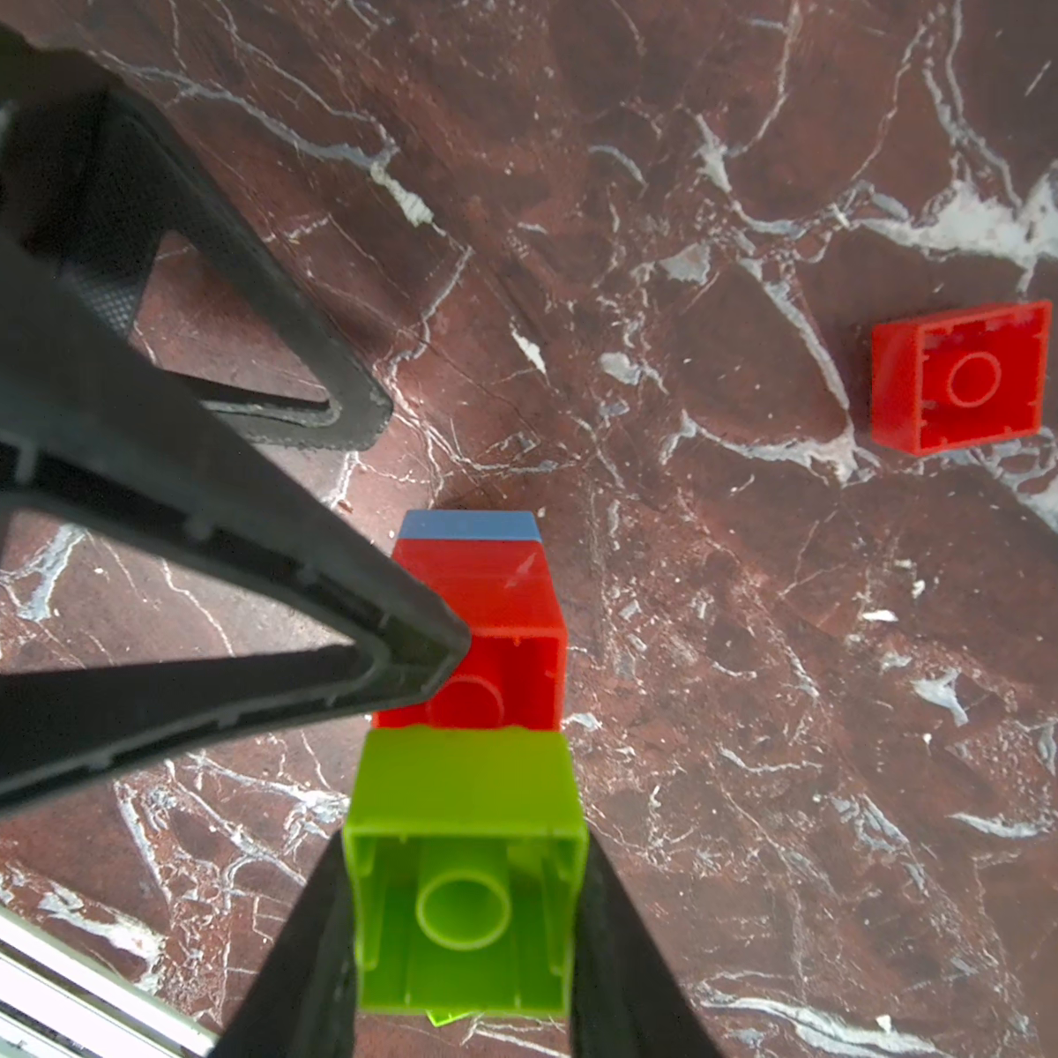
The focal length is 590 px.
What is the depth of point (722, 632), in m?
0.202
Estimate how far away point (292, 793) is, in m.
0.226
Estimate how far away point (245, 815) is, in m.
0.230
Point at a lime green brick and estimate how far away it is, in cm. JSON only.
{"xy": [465, 828], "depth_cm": 7.6}
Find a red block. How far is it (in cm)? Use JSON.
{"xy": [958, 365], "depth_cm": 15.4}
